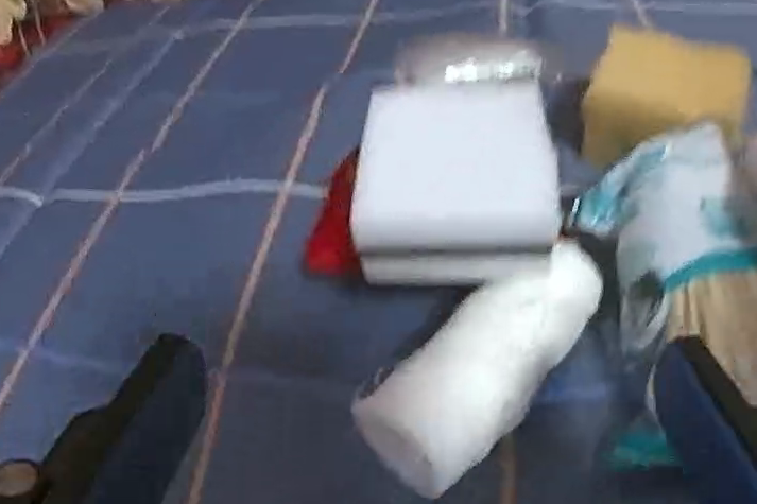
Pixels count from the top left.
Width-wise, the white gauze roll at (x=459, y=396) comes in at 31 millimeters.
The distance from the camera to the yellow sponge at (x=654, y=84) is 239 millimeters.
